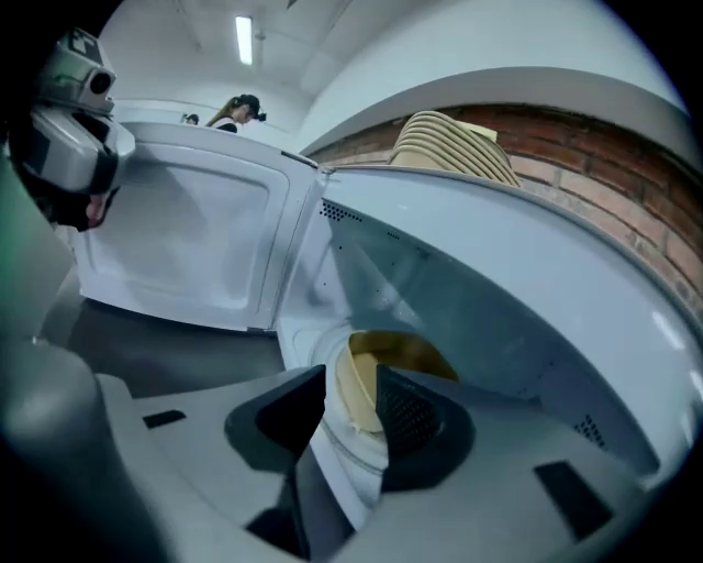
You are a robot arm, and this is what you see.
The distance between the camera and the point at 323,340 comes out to 227 millimeters.
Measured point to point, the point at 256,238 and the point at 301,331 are 138 millimeters apart.
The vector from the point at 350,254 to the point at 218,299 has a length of 196 millimeters.
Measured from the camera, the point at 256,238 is 170 millimeters away.
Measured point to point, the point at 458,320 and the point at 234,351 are 347 millimeters apart.
